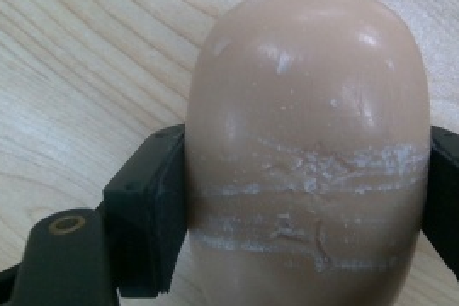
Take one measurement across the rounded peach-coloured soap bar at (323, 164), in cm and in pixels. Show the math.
Actual size ≈ 5.5 cm
Opposite edges: (186, 164), (427, 164)
Size in the image = 427 - 186 = 241 px
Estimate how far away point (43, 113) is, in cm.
12.2
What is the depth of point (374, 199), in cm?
7.9
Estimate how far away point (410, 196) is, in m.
0.08
